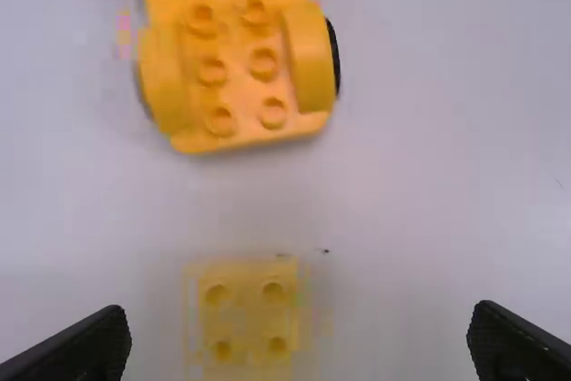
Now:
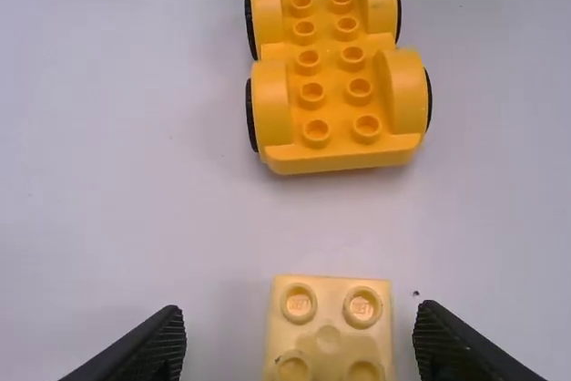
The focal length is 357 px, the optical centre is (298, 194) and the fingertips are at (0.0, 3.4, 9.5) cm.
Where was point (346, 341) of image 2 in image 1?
[260, 322]
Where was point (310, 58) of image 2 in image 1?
[207, 16]
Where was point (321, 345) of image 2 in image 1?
[240, 327]
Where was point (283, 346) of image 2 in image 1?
[207, 332]
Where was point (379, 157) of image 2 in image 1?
[289, 137]
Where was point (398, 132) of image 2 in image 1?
[305, 111]
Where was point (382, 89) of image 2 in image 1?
[286, 60]
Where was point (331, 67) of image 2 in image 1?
[231, 26]
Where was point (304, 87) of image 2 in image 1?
[202, 62]
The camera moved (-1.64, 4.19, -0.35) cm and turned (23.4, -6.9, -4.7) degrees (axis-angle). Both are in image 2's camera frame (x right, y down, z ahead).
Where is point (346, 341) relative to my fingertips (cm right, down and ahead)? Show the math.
Match in image 1: (260, 322)
Lens distortion: small
Without the rotation = (260, 322) rotated by (-23.4, 6.9, 4.7) degrees = (279, 523)
Disparity in y = 523 − 341 = 182 px
Pixels from centre = 523 − 194 = 329 px
Depth = (focal length × move down − pixels from centre × move ahead) ÷ disparity = (357 × 4.19 − 329 × (-0.35)) ÷ 182 = (1495.83 − (-115.15)) ÷ 182 = 1610.98 ÷ 182 = 8.9 cm
Right of the camera = (x − centre x) × depth ÷ focal length = (346 − 298) × 8.9 ÷ 357 = 1.2 cm
Down from the camera = (y − centre y) × depth ÷ focal length = (341 − 194) × 8.9 ÷ 357 = 3.7 cm
From the fingertips = (right, down, depth) − fingertips = (1.2, 3.7, 8.9) − (0.0, 3.4, 9.5) = (1.2, 0.3, -0.6) cm
Between the fingers? yes
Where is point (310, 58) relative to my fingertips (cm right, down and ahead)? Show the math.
Match in image 1: (207, 16)
Lens distortion: small
Without the rotation = (207, 16) rotated by (-23.4, 6.9, 4.7) degrees = (267, 172)
Disparity in y = 172 − 58 = 114 px
Pixels from centre = 172 − 194 = -22 px
Depth = (focal length × move down − pixels from centre × move ahead) ÷ disparity = (357 × 4.19 − (-22) × (-0.35)) ÷ 114 = (1495.83 − 7.7) ÷ 114 = 1488.13 ÷ 114 = 13.1 cm
Right of the camera = (x − centre x) × depth ÷ focal length = (310 − 298) × 13.1 ÷ 357 = 0.4 cm
Down from the camera = (y − centre y) × depth ÷ focal length = (58 − 194) × 13.1 ÷ 357 = -5.0 cm
From the fingertips = (right, down, depth) − fingertips = (0.4, -5.0, 13.1) − (0.0, 3.4, 9.5) = (0.4, -8.4, 3.6) cm
Between the fingers? no
